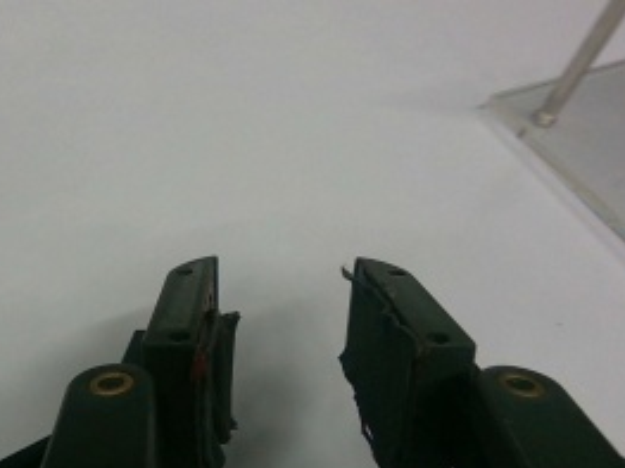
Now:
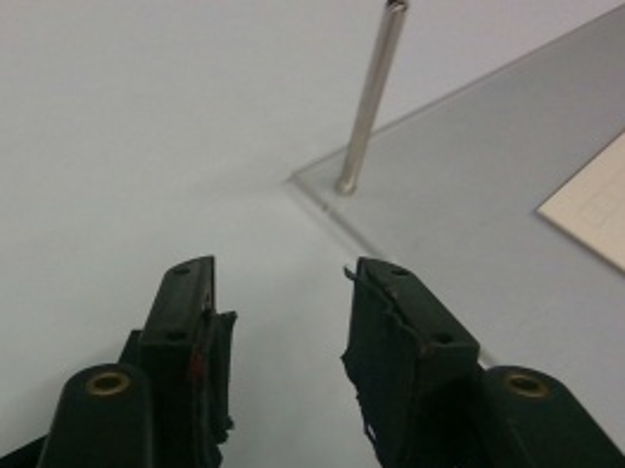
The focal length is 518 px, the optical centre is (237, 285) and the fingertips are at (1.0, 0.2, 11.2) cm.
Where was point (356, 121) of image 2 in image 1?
[574, 58]
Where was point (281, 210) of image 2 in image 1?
[474, 132]
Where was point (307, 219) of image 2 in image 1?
[500, 145]
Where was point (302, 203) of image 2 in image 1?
[496, 128]
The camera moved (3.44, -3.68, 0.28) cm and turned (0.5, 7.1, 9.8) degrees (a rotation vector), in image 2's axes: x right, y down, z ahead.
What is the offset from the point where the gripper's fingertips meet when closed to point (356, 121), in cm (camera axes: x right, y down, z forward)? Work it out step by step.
Match in image 1: (574, 58)
Lens distortion: small
With the camera's turn undone = (574, 58) rotated by (-0.5, -7.1, -9.8) degrees = (449, 32)
Disparity in x = 449 − 356 = 93 px
Pixels from centre = 449 − 237 = 212 px
Depth = (focal length × move right − pixels from centre × move ahead) / disparity = (518 × 3.44 − 212 × 0.28) / 93 = (1781.92 − 59.36) / 93 = 1722.56 / 93 = 18.5 cm
Right of the camera = (x − centre x) × depth / focal length = (356 − 237) × 18.5 / 518 = 4.2 cm
Down from the camera = (y − centre y) × depth / focal length = (121 − 285) × 18.5 / 518 = -5.9 cm
From the fingertips = (right, down, depth) − fingertips = (4.2, -5.9, 18.5) − (1.0, 0.2, 11.2) = (3.2, -6.1, 7.3) cm
Between the fingers? no
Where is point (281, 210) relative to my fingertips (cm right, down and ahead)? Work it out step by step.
Match in image 1: (474, 132)
Lens distortion: small
With the camera's turn undone = (474, 132) rotated by (-0.5, -7.1, -9.8) degrees = (373, 112)
Disparity in y = 112 − 210 = -98 px
Pixels from centre = 112 − 285 = -173 px
Depth = (focal length × move down − pixels from centre × move ahead) / disparity = (518 × (-3.68) − (-173) × 0.28) / (-98) = (-1906.24 − (-48.44)) / (-98) = -1857.8 / (-98) = 19.0 cm
Right of the camera = (x − centre x) × depth / focal length = (281 − 237) × 19.0 / 518 = 1.6 cm
Down from the camera = (y − centre y) × depth / focal length = (210 − 285) × 19.0 / 518 = -2.8 cm
From the fingertips = (right, down, depth) − fingertips = (1.6, -2.8, 19.0) − (1.0, 0.2, 11.2) = (0.6, -3.0, 7.8) cm
Between the fingers? no
